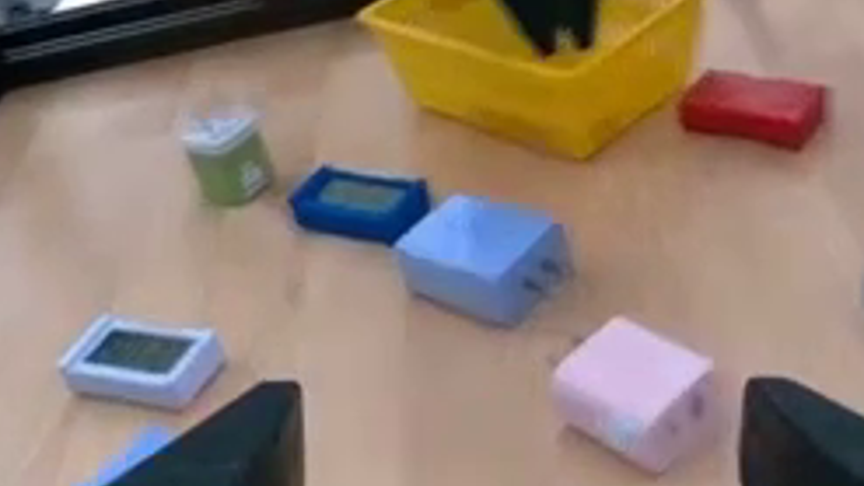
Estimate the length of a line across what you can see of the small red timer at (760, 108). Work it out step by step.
Actual span ≈ 6.4 cm
Opposite edges: (685, 95), (819, 119)
Span in pixels = √((819 − 685)² + (119 − 95)²) = 136 px
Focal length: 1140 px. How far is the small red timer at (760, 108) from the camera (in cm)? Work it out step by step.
Depth = focal length × actual span ÷ span in pixels = 1140 × 6.4 ÷ 136 = 53.6 cm
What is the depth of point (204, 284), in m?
0.54
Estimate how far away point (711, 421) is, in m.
0.39
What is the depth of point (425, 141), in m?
0.60
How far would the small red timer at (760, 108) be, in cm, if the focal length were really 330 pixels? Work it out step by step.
Depth = focal length × actual span ÷ span in pixels = 330 × 6.4 ÷ 136 = 15.5 cm
